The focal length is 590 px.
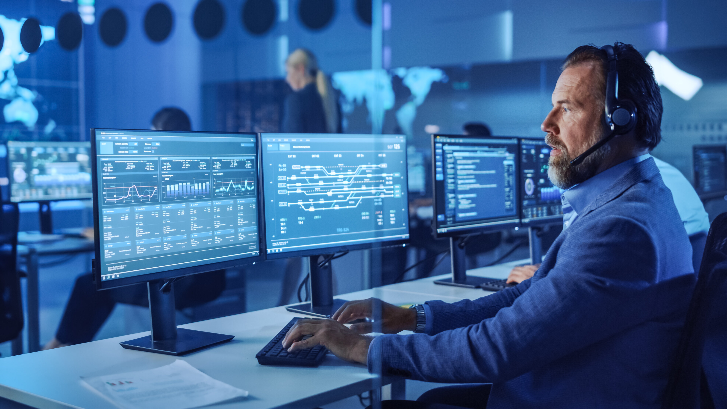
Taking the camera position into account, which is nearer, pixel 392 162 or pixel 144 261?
pixel 144 261

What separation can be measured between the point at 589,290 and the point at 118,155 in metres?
0.98

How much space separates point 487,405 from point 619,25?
4.41 meters

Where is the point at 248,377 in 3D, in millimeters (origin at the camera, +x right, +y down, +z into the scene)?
(-225, 339, 1160)

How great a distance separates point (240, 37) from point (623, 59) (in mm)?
5789

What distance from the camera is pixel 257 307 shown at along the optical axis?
4.51m

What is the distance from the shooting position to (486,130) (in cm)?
399

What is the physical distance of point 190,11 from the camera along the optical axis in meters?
6.14

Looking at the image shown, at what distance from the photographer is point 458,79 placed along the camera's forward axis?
603 cm

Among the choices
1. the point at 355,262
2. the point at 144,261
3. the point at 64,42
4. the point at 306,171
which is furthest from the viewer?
the point at 64,42

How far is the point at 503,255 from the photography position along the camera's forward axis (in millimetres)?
3074

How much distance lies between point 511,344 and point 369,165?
907mm

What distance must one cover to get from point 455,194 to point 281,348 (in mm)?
977

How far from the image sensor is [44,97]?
6.17 m

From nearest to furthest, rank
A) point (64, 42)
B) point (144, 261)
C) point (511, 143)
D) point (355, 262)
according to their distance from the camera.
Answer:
1. point (144, 261)
2. point (511, 143)
3. point (355, 262)
4. point (64, 42)

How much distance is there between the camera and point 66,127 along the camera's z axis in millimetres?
6273

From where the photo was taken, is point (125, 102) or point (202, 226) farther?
point (125, 102)

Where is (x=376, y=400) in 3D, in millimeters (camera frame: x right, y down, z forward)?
(25, 371, 1117)

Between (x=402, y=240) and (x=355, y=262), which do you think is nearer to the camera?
(x=402, y=240)

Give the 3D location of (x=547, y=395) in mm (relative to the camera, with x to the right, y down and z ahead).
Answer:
(342, 355, 1097)

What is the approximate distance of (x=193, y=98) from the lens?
6.33 m

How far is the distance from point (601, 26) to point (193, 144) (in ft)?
14.2

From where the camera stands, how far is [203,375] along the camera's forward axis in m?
1.14
